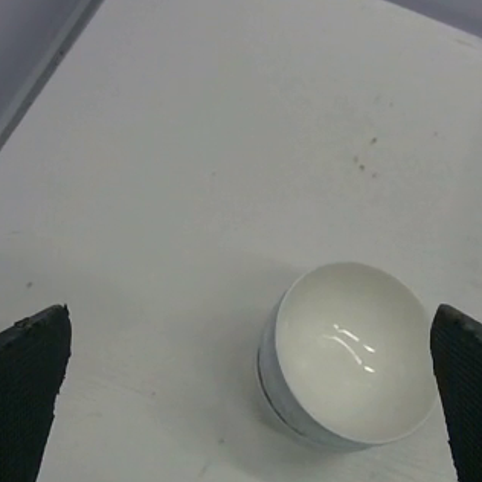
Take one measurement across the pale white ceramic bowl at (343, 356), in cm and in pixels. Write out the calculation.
Real size ≈ 11.7 cm
Edge pixels: (332, 264), (355, 447)
Apparent size = sqrt((355 - 332)^2 + (447 - 264)^2) = 184 px
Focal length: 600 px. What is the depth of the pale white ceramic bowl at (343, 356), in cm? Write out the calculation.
Distance from the camera = focal length * real size / apparent size = 600 * 11.7 / 184 = 38.2 cm
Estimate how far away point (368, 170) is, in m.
0.57
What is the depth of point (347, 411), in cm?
39.9
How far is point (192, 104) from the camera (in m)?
0.57
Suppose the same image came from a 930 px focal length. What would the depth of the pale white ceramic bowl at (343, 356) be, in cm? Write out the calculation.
Distance from the camera = focal length * real size / apparent size = 930 * 11.7 / 184 = 59.1 cm
